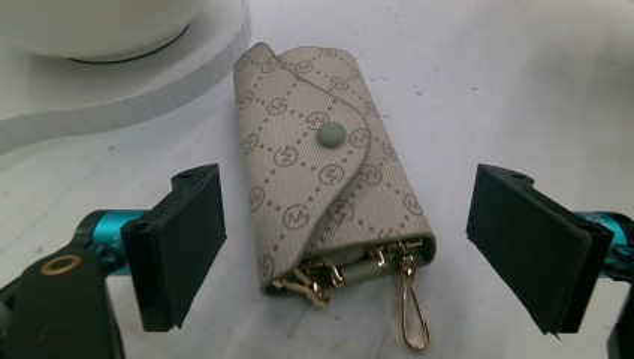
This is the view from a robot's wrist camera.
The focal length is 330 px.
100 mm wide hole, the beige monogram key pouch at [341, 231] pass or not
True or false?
true

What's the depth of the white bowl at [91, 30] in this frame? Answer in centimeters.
approx. 12.8 cm

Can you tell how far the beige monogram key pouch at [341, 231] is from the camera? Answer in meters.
approx. 0.101 m

